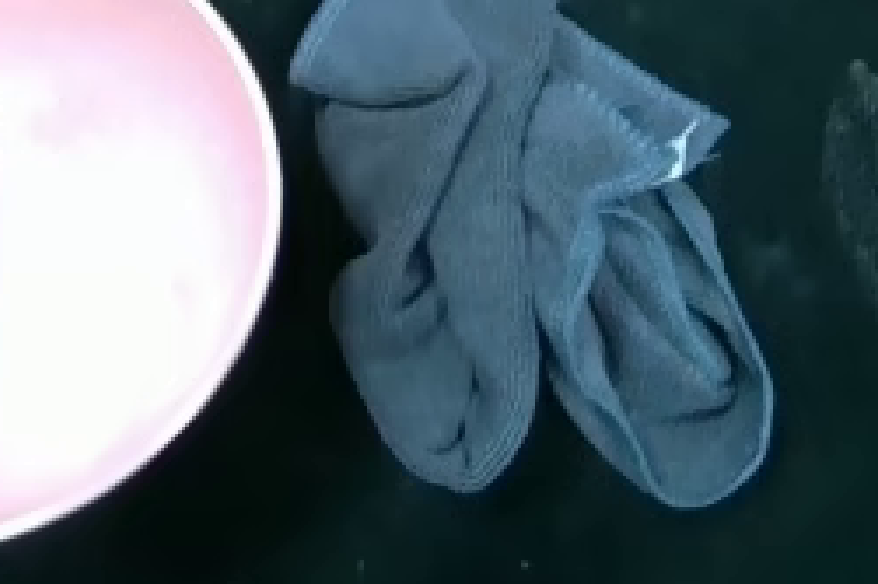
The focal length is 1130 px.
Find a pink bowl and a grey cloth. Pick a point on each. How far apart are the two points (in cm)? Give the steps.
Pink bowl: at (96, 204), depth: about 29.9 cm
Grey cloth: at (533, 222), depth: about 26.1 cm
Gap in the image plane: about 10.8 cm
Depth gap = 29.9 - 26.1 = 3.8 cm
Distance = sqrt(gap in the image plane^2 + depth gap^2) = sqrt(10.8^2 + 3.8^2) = 11.4 cm
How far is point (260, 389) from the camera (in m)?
0.292
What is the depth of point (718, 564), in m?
0.282
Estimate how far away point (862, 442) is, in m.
0.299
